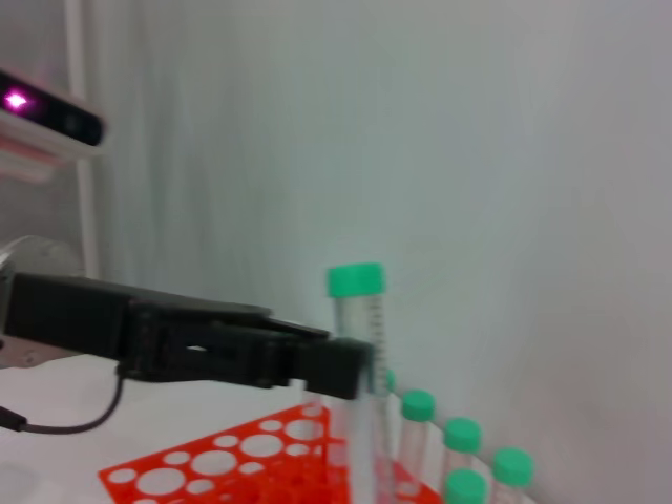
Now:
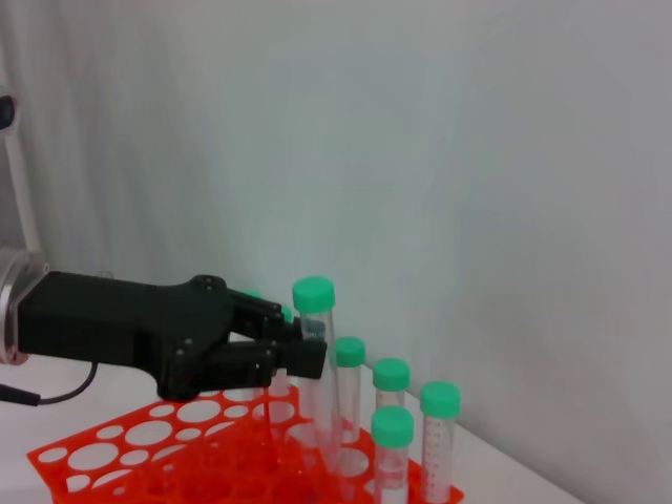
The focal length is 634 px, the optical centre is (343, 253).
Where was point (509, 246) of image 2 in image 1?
[576, 310]
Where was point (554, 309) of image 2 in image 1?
[618, 379]
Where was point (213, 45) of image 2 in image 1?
[292, 85]
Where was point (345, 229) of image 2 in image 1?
[407, 274]
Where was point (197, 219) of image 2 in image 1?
[257, 247]
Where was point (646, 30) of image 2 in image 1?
out of view
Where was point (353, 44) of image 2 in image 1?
[432, 98]
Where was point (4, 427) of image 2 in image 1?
[67, 438]
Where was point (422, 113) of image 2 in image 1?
[497, 172]
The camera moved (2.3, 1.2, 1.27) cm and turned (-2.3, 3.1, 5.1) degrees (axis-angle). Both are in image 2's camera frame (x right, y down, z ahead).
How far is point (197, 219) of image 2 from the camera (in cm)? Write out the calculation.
Match in image 1: (257, 247)
Lens distortion: small
Without the rotation = (257, 247) rotated by (2.3, -3.1, -5.1) degrees = (220, 231)
Disparity in x = 220 - 197 = 23 px
Pixels from centre = 220 - 343 = -123 px
Depth = (focal length * move right - pixels from centre * move ahead) / disparity = (634 * 2.3 - (-123) * 1.27) / 23 = (1458.2 - (-156.21)) / 23 = 1614.41 / 23 = 70.2 cm
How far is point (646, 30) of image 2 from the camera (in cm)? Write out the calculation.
Match in image 1: out of view, so can't triangulate
Estimated depth: about 31.6 cm
